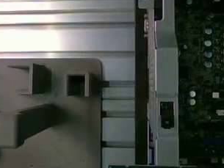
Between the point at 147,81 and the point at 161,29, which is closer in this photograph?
the point at 161,29

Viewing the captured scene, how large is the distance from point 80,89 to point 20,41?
10.9cm

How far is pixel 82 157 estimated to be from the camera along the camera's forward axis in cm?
38.2

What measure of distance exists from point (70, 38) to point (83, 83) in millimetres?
65

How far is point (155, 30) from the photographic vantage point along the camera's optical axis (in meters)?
0.229

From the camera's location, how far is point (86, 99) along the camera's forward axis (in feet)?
1.250

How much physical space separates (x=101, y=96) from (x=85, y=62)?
4.9 centimetres

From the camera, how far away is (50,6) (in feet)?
1.277

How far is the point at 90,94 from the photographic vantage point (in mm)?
349

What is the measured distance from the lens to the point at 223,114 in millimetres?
349

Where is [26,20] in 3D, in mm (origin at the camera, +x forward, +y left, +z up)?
(394, 118, 88)

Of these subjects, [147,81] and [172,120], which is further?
[147,81]

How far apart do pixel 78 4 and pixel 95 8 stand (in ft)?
0.078

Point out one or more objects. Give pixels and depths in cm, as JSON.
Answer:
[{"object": "grey moulded fixture tray", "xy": [22, 129], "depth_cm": 26.0}]

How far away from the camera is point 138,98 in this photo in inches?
14.35

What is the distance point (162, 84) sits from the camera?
0.701ft

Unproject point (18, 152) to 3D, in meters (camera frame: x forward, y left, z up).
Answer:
(0.389, 0.123, -0.090)
